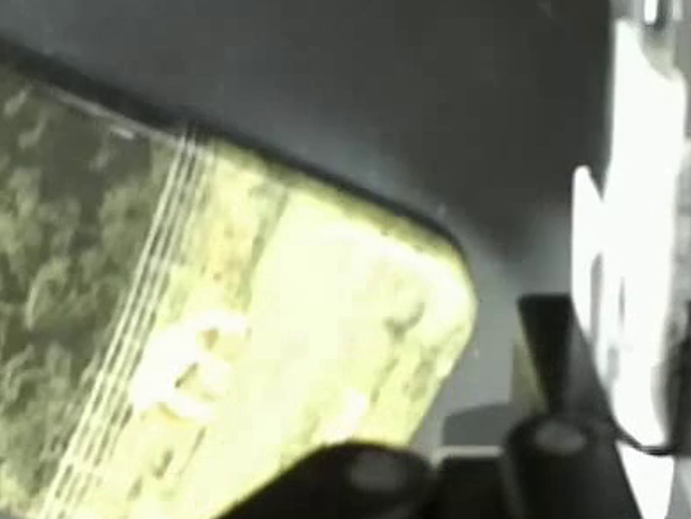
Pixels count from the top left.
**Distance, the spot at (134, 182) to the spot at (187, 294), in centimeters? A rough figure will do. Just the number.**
2

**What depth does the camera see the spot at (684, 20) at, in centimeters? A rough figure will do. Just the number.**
14

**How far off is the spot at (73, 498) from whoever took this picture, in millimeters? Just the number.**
218

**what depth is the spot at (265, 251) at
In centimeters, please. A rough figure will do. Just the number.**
20

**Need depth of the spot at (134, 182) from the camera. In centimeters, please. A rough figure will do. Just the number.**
19

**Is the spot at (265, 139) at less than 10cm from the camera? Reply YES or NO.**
NO.

